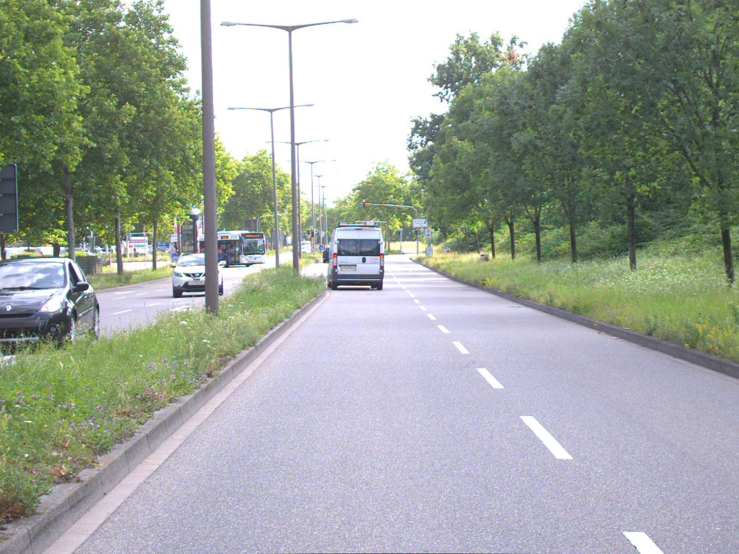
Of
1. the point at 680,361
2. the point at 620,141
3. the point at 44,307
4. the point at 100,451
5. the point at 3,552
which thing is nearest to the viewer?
the point at 3,552

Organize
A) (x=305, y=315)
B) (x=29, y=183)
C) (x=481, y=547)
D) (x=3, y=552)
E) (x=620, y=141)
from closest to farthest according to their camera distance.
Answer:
(x=3, y=552), (x=481, y=547), (x=305, y=315), (x=620, y=141), (x=29, y=183)

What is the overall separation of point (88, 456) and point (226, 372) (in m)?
6.00

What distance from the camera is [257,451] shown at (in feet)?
39.7

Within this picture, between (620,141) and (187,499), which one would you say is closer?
(187,499)

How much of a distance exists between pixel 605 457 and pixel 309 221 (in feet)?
164

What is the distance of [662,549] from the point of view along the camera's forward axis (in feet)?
26.6

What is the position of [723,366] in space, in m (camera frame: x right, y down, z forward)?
(4.64, 1.17, 20.69)

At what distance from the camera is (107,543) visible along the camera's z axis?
830cm

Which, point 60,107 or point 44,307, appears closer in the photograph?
point 44,307

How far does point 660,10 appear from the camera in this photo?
1483 inches

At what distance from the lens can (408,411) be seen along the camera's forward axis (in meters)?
15.1

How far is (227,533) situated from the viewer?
8627 millimetres

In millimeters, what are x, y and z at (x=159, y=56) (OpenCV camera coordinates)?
(-10054, -10504, 75821)

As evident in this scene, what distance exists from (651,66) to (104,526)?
113 feet

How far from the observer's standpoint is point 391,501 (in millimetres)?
9748

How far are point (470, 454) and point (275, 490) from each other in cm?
208

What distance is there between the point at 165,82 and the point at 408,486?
226 ft

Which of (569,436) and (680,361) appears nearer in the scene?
(569,436)

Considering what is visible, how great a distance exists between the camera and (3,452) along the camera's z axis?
8963mm

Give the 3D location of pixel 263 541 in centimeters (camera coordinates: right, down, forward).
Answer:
(-56, 138, 832)

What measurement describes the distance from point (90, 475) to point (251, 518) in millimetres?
996

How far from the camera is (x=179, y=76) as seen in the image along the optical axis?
79245 mm
